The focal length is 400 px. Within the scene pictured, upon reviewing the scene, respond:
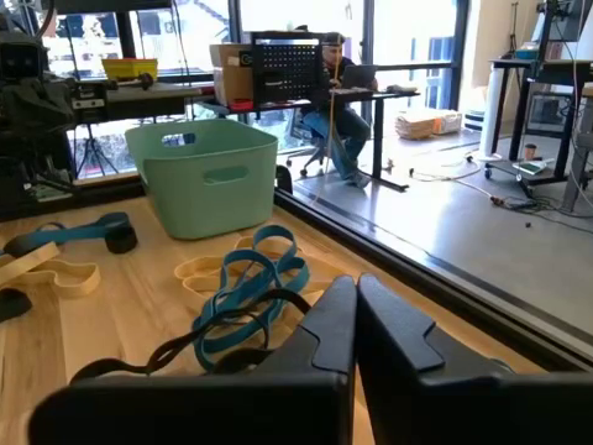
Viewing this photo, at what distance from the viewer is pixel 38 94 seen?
0.501 m

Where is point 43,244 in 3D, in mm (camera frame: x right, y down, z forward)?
(-313, 27, 513)

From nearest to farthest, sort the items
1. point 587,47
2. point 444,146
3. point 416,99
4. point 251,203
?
1. point 251,203
2. point 587,47
3. point 444,146
4. point 416,99

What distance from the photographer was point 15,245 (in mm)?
489

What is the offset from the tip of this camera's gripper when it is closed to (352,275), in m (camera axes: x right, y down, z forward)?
(0.046, 0.040, 0.335)

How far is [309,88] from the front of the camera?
8.555ft

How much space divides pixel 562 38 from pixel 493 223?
1.394 meters

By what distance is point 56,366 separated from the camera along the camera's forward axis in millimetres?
338

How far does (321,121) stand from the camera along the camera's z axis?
10.886ft

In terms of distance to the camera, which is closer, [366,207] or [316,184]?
[366,207]

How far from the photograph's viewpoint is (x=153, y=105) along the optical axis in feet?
3.444

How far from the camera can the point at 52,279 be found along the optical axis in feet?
1.510

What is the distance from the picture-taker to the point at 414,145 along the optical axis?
461.0 cm

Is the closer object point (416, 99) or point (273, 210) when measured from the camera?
point (273, 210)

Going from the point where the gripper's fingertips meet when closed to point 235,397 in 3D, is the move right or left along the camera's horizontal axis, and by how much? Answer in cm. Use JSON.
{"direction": "left", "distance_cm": 2.2}

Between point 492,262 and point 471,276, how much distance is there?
0.222 metres

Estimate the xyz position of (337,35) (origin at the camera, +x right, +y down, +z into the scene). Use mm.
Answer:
(284, -1267, 2693)

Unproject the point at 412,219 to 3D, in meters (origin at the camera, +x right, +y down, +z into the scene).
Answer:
(0.814, -0.022, 2.769)

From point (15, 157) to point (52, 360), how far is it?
42.3cm

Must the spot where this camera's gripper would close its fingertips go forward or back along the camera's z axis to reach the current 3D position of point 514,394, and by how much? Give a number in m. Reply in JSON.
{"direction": "back", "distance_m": 0.074}

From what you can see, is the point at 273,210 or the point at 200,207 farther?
the point at 273,210

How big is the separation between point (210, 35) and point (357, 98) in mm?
1654

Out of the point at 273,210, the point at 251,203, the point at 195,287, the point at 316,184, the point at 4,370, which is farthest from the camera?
the point at 316,184

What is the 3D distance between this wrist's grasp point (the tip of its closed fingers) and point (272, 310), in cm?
25.7

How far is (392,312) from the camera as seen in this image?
0.079 metres

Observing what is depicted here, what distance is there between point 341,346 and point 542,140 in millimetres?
4801

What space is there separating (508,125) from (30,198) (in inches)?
181.07
